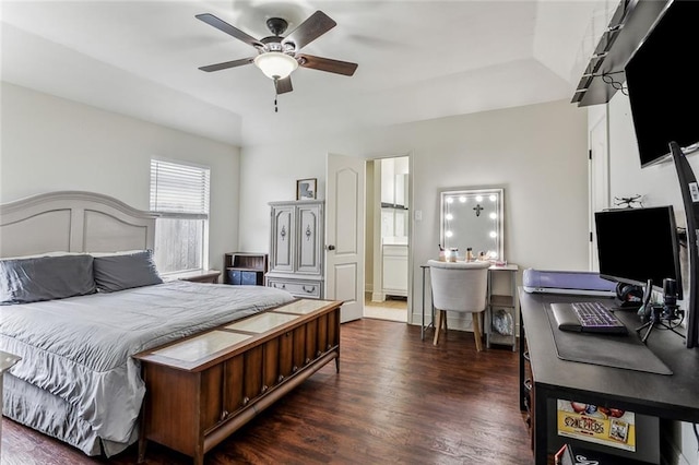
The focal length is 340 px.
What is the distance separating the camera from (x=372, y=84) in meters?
4.00

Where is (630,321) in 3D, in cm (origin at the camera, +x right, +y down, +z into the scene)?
(124, 39, 149)

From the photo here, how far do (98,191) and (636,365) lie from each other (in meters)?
4.69

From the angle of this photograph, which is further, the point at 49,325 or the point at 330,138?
the point at 330,138

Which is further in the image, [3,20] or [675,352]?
[3,20]

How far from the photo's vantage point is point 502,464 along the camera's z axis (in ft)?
5.91

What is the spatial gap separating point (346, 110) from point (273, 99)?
994mm

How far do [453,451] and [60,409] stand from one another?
2.28 metres

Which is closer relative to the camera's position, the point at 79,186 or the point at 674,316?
the point at 674,316

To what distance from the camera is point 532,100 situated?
3898 mm

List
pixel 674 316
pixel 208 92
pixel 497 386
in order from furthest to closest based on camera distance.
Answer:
pixel 208 92 → pixel 497 386 → pixel 674 316

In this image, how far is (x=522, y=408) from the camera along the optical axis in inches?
91.9

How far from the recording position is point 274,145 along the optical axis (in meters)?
5.53

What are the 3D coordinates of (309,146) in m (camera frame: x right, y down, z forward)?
(-0.62, -1.33, 5.25)

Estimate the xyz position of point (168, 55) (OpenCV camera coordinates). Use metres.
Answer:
(-1.78, -1.75, 3.33)

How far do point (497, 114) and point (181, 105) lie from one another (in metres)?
3.98

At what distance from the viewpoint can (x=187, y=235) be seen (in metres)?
4.94

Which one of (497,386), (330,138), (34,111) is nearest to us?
(497,386)

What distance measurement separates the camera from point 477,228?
13.8 ft

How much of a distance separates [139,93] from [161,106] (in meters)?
0.33

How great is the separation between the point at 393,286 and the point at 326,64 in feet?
13.8

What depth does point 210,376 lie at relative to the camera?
1738 mm

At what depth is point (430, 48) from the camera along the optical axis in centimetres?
321
